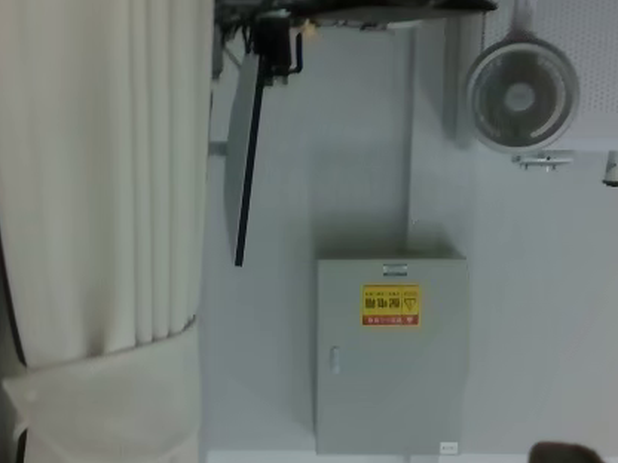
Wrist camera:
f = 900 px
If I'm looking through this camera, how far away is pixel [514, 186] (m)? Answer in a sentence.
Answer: The camera is separated from pixel [514, 186] by 3.15m.
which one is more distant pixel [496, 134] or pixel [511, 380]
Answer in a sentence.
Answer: Between pixel [511, 380] and pixel [496, 134], the one that lies farther from the camera is pixel [511, 380].
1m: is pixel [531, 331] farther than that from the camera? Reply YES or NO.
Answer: YES.
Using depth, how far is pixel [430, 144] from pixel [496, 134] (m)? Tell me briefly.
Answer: Straight-line distance, pixel [430, 144] to pixel [496, 134]: 0.39m.
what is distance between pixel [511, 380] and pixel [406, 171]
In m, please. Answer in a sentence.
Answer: Pixel [406, 171] lies at a distance from pixel [511, 380] of about 0.85m.
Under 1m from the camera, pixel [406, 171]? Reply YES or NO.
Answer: NO.
